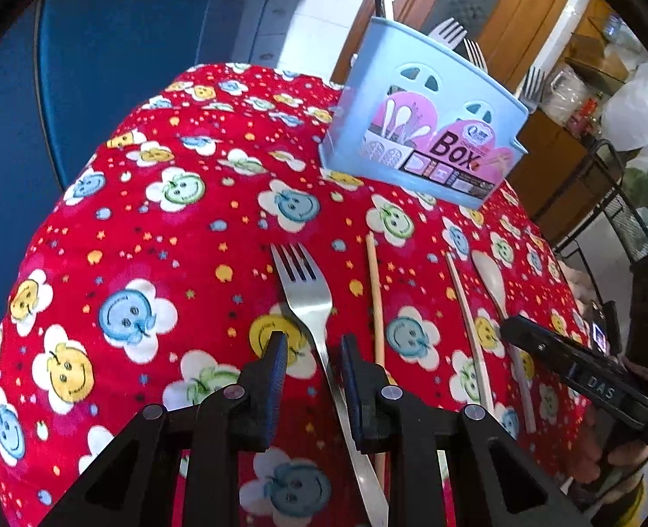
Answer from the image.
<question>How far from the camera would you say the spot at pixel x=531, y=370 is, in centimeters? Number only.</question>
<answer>16.5</answer>
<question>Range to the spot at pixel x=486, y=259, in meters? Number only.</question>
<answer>0.217</answer>
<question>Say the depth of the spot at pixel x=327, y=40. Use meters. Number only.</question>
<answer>1.014</answer>
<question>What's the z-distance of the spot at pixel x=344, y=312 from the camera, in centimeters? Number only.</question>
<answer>14.4</answer>
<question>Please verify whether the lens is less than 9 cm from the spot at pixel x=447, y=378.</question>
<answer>No</answer>
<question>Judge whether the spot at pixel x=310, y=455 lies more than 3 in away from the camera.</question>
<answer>Yes</answer>
